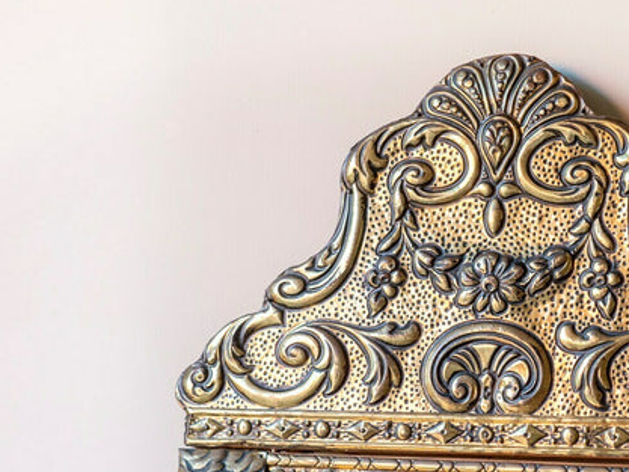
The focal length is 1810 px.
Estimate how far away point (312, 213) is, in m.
0.927
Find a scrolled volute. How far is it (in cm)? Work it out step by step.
Location: (486, 370)
Opposite edges: (421, 370), (551, 370)
Size in pixels = 551 - 421 = 130 px
Physical size ≈ 6.2 cm
Depth = focal length * physical size / size in pixels = 1810 * 6.2 / 130 = 86.3 cm
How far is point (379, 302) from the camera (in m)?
0.875
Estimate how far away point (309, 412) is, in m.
0.876
